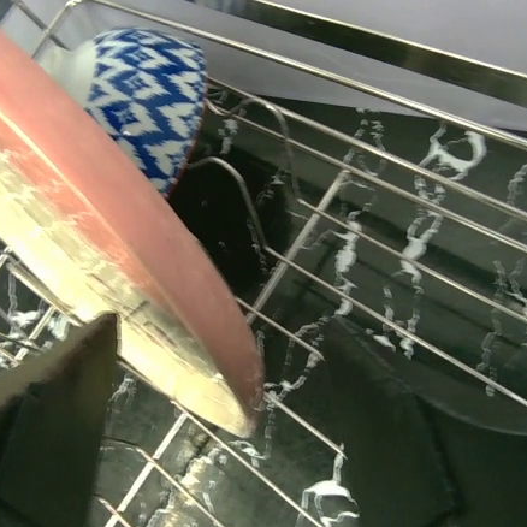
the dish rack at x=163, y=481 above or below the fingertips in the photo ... Below.
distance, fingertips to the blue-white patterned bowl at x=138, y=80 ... 0.11 m.
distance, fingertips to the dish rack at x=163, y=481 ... 0.15 m.
